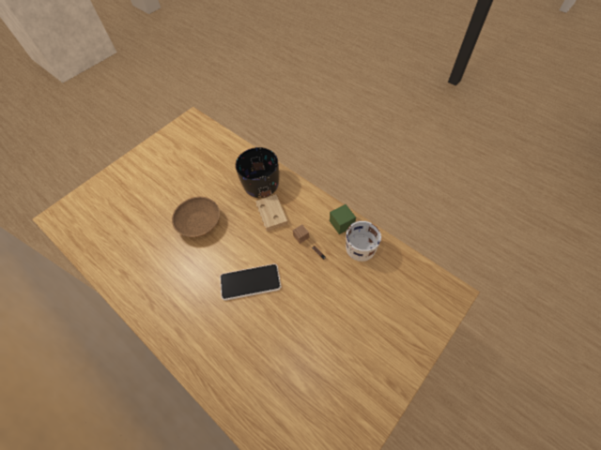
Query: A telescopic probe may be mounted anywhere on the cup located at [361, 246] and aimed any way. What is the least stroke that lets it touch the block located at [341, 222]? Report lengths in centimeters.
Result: 2
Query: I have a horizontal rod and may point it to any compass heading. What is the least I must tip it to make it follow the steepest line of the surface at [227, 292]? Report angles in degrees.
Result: 1
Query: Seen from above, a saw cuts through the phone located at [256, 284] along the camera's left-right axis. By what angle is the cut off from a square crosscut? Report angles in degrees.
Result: 83
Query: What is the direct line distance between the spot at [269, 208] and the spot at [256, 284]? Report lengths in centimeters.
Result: 22
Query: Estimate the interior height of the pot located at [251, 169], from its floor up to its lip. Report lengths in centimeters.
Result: 9
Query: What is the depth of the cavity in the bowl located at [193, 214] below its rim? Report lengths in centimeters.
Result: 3
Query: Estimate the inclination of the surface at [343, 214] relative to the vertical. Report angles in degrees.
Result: 90
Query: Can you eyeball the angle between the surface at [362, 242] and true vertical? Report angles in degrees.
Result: 90
